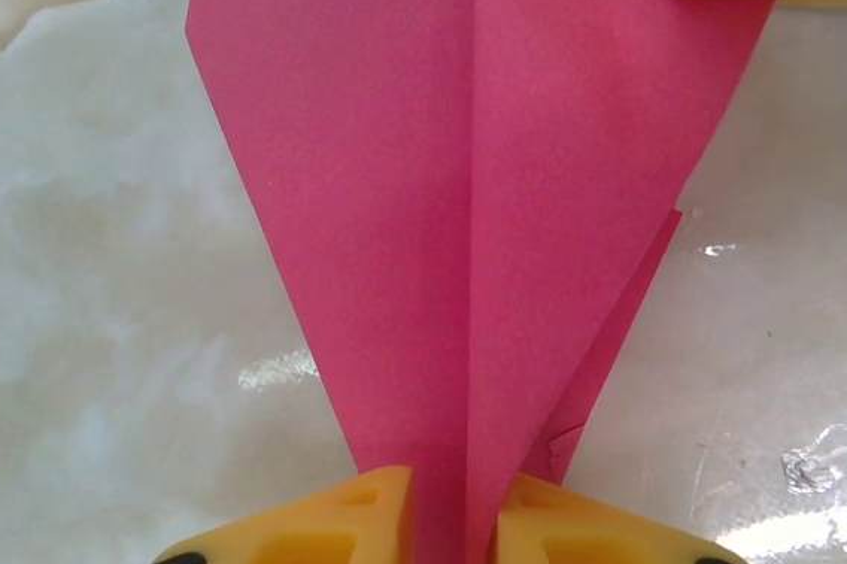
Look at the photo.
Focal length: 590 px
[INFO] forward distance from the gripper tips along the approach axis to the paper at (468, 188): 1.1 inches
